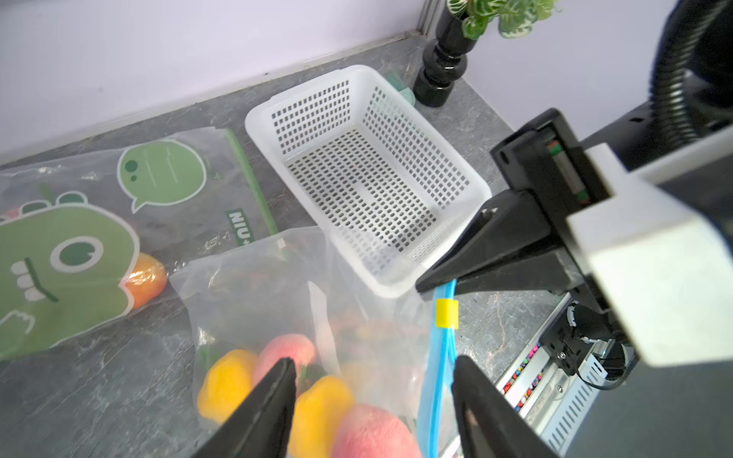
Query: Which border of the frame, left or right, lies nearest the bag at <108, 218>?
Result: left
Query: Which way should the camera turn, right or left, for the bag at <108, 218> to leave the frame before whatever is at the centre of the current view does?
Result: right
